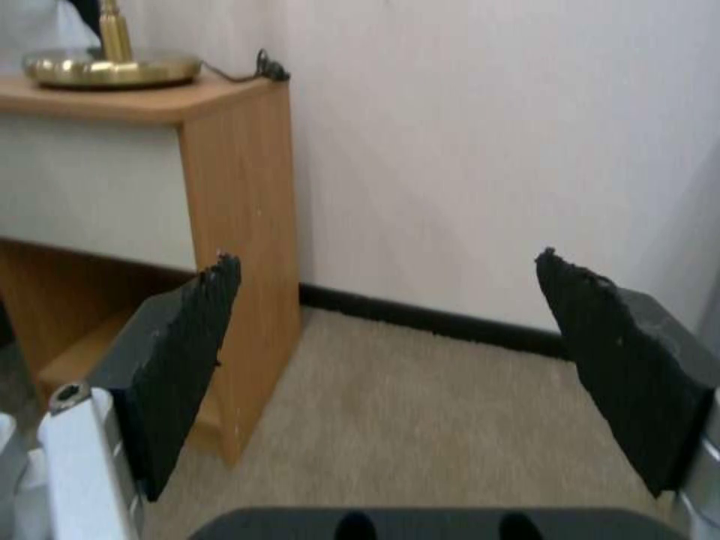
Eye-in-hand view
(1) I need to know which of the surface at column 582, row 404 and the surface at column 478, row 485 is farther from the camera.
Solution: The surface at column 582, row 404.
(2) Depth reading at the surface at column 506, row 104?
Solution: 68 centimetres.
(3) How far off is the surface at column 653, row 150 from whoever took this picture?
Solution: 64 centimetres.
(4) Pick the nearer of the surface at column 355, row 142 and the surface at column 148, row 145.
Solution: The surface at column 148, row 145.
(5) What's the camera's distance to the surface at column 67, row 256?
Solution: 68 centimetres.
